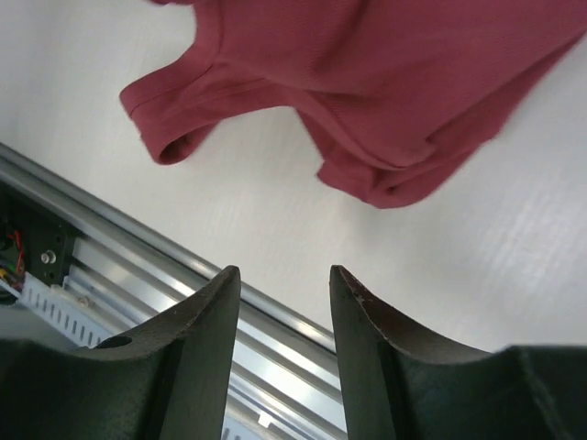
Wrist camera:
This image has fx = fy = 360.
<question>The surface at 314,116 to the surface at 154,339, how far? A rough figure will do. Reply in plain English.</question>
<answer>It's about 17 cm.</answer>
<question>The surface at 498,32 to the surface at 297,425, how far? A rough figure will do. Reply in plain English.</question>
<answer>It's about 29 cm.</answer>
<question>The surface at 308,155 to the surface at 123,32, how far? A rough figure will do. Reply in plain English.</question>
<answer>It's about 18 cm.</answer>
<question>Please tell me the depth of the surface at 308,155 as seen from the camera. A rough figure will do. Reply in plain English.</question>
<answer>24 cm or so.</answer>
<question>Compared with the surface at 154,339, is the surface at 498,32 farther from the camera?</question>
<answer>Yes</answer>
